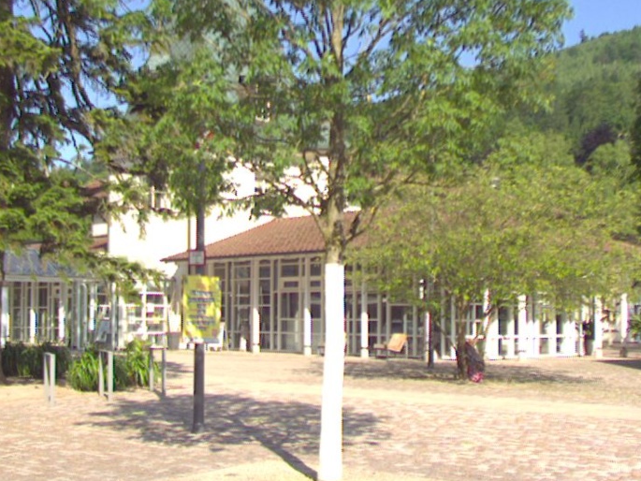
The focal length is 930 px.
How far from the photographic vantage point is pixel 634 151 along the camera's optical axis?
58462 millimetres

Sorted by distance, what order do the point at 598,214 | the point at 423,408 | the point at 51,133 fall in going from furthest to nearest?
the point at 598,214, the point at 51,133, the point at 423,408

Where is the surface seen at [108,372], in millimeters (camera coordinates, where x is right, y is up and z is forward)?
(-4140, -2494, 17771)

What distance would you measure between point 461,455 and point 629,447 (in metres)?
2.01

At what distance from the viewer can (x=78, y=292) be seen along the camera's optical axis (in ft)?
116

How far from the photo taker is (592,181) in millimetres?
17653

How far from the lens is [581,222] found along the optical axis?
60.3 ft

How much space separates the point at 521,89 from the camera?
905cm

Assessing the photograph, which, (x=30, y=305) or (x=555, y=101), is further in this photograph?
(x=30, y=305)

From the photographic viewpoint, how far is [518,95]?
9275 millimetres

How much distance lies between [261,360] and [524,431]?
52.9 ft

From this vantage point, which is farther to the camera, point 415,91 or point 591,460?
point 591,460

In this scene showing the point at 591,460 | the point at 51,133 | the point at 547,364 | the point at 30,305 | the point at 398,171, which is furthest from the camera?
the point at 30,305

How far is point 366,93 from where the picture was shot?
843 centimetres

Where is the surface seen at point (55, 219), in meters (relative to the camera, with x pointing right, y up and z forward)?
(-4.63, 0.36, 16.01)

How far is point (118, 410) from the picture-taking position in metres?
14.8

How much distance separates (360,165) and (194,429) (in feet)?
14.8

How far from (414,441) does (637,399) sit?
286 inches

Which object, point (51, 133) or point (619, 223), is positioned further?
point (619, 223)

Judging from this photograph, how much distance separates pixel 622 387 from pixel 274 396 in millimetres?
7706

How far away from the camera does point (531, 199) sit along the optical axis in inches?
733

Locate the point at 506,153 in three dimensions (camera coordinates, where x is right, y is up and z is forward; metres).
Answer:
(1.52, 0.69, 7.93)

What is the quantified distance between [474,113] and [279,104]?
3.11 metres
